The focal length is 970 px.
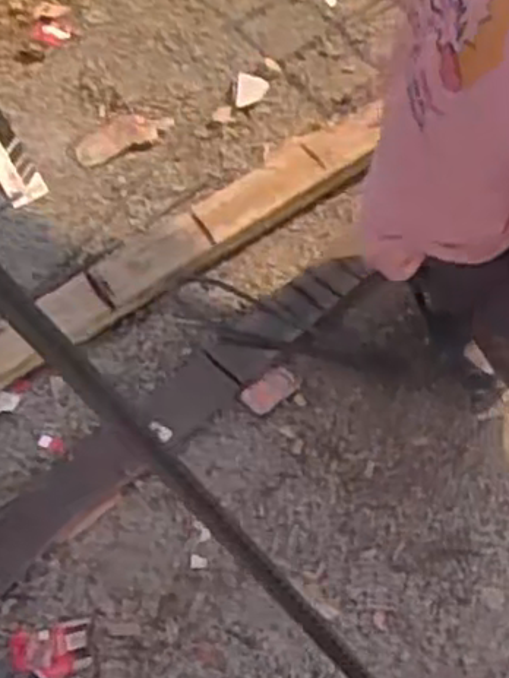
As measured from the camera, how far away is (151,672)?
1302 mm

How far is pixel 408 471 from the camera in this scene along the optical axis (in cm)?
145.3

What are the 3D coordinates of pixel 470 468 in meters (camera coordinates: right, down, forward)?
(0.325, 0.195, 1.453)

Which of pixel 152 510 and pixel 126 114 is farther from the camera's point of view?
pixel 126 114

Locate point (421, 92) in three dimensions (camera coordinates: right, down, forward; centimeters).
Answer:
(18.7, -27.4, 111.4)

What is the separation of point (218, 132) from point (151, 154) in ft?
0.453

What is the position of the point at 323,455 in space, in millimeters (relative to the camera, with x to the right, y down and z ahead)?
(107, 179, 1480)

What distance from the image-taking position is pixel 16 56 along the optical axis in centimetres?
199.8

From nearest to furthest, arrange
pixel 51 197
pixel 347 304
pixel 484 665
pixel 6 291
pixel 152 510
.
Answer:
pixel 6 291 → pixel 484 665 → pixel 152 510 → pixel 347 304 → pixel 51 197

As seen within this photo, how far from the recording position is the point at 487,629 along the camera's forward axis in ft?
4.283

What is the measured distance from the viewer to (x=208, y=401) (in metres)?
1.533

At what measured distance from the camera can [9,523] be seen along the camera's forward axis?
143.7 centimetres

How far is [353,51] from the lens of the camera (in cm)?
197.1

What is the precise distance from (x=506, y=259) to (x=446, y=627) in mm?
503

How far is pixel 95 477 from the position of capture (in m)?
1.474

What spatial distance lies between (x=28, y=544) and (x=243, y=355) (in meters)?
0.448

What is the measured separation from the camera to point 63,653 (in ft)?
4.301

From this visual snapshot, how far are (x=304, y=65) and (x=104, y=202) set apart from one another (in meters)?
0.502

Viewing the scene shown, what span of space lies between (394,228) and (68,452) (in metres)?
0.606

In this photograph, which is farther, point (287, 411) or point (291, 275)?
point (291, 275)

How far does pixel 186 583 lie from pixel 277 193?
70.0cm

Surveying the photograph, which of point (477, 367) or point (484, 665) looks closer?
point (484, 665)

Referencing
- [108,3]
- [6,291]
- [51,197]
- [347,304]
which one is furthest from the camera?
[108,3]
